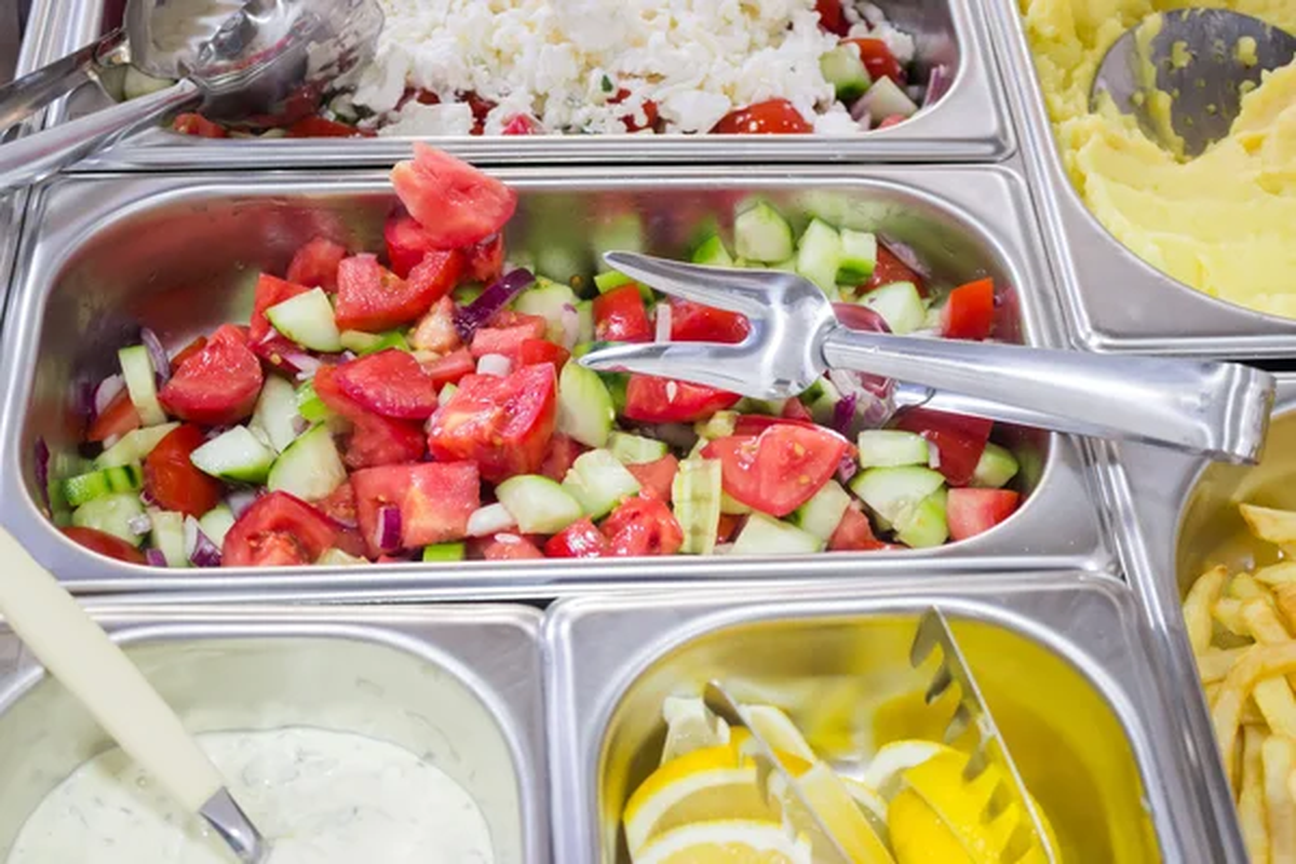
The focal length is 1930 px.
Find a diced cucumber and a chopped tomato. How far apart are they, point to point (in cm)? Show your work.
Diced cucumber: at (696, 504), depth ≈ 58.1 cm
Chopped tomato: at (778, 465), depth ≈ 58.3 cm
Difference across the image ≈ 2.7 cm
Depth difference = 58.3 - 58.1 = 0.2 cm
Distance = sqrt(difference across the image^2 + depth difference^2) = sqrt(2.7^2 + 0.2^2) = 2.7 cm
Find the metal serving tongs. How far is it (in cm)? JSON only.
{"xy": [951, 370], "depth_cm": 54.4}
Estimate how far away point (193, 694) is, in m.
0.53
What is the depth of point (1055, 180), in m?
0.64
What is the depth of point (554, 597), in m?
0.54
